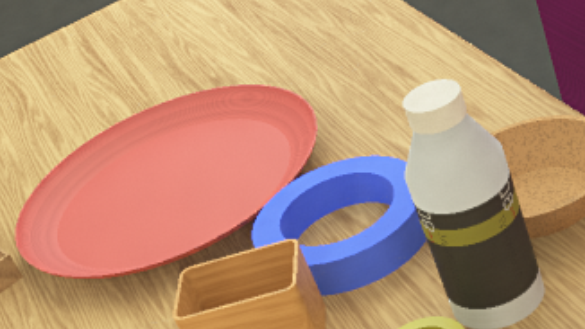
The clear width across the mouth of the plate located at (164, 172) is 23 centimeters.
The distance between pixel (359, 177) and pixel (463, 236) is 18 centimeters.
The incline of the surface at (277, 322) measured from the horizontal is 90 deg.
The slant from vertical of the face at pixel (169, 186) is 90 deg.
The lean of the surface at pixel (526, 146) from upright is 34 deg.
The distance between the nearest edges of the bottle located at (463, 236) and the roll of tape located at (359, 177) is 5 centimeters.
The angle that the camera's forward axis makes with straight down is 62 deg.
